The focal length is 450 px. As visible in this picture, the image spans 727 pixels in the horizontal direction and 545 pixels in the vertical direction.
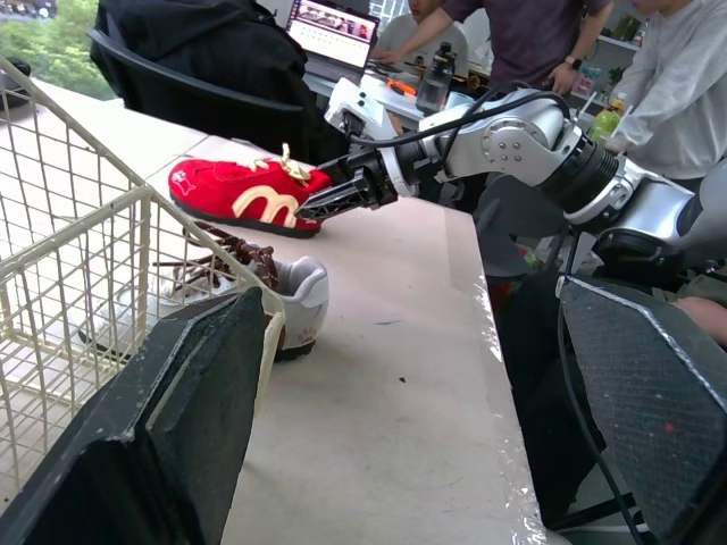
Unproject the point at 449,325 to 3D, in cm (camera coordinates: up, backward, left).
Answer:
(-5.0, -42.0, -7.4)

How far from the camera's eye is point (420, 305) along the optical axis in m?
0.435

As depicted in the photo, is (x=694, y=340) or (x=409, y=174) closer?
(x=694, y=340)

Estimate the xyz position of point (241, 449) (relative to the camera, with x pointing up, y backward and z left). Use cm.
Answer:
(-3.2, -8.1, 2.3)

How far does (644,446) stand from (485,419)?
0.913ft

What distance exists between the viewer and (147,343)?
0.069 metres

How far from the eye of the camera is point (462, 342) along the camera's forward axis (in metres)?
0.403

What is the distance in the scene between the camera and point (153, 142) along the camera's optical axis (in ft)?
1.868

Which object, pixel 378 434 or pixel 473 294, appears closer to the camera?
pixel 378 434

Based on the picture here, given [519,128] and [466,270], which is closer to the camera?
[519,128]

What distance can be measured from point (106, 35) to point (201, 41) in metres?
0.168

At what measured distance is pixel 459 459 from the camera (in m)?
0.297

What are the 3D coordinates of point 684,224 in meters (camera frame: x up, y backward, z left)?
(0.035, -0.327, -0.230)

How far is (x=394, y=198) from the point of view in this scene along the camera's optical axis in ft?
1.348

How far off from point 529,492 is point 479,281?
10.12 inches

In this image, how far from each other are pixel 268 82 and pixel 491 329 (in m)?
0.557

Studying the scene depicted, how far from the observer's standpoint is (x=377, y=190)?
1.325 feet

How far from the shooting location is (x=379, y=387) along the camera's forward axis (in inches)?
13.08

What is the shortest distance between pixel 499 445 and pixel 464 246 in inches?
11.82

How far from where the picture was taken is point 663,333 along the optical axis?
0.067 m

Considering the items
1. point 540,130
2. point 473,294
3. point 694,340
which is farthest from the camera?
point 473,294

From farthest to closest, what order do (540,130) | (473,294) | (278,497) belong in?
(473,294) > (540,130) > (278,497)

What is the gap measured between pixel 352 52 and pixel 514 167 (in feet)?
3.989
